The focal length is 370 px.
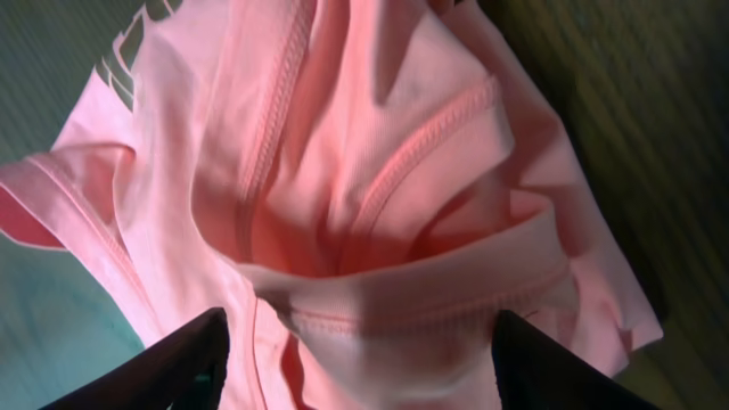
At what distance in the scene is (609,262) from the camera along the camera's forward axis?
0.467 ft

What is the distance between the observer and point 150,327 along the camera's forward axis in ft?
0.566

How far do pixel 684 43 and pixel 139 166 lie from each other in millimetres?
234

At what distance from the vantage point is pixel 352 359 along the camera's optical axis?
10.4cm

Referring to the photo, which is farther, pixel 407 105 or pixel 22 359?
pixel 22 359

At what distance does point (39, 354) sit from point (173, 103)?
0.662 feet

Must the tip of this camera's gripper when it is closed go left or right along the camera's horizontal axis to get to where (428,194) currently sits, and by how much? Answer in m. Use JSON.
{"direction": "right", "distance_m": 0.023}

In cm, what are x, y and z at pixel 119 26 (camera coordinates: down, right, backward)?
(-8.8, -12.1, -18.3)

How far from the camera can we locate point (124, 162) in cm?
18.0

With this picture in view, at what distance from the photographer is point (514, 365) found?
82mm

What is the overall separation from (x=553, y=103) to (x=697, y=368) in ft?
0.435

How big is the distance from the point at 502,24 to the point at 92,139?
7.84 inches

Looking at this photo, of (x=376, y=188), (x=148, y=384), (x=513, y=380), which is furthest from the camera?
(x=376, y=188)

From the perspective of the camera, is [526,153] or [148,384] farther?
[526,153]

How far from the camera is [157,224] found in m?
0.151

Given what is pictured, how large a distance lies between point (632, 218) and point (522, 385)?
0.378 ft

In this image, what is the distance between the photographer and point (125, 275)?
17.3cm

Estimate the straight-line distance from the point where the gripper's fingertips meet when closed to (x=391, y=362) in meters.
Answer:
0.016

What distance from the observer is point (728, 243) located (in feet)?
0.494

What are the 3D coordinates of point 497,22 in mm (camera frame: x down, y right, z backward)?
(-75, 56, -152)

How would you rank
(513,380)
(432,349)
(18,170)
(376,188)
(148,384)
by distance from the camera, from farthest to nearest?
1. (18,170)
2. (376,188)
3. (432,349)
4. (513,380)
5. (148,384)

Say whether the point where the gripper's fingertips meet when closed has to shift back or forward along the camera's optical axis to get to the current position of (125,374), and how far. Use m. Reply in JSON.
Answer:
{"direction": "back", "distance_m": 0.033}

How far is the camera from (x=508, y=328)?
0.086 metres

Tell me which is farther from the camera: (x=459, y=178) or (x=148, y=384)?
(x=459, y=178)

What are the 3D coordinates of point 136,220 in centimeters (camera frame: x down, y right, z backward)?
(0.7, -9.8, -15.9)

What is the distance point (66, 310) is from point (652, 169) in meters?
0.314

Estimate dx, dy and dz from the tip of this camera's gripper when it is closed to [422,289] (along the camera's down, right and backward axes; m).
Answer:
(-0.011, 0.017, -0.005)
